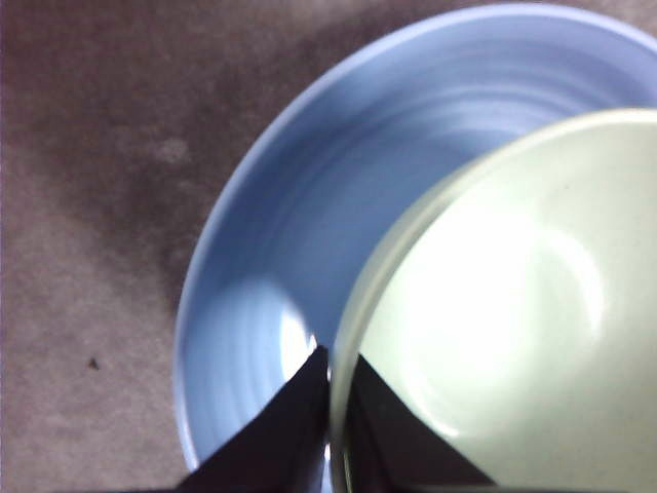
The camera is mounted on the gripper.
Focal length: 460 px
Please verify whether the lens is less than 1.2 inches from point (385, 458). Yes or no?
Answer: no
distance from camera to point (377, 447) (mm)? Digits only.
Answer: 76
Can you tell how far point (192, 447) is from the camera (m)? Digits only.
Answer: 0.13
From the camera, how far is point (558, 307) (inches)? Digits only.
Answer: 6
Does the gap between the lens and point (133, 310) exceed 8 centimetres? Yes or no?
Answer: yes
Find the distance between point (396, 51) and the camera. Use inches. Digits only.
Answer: 5
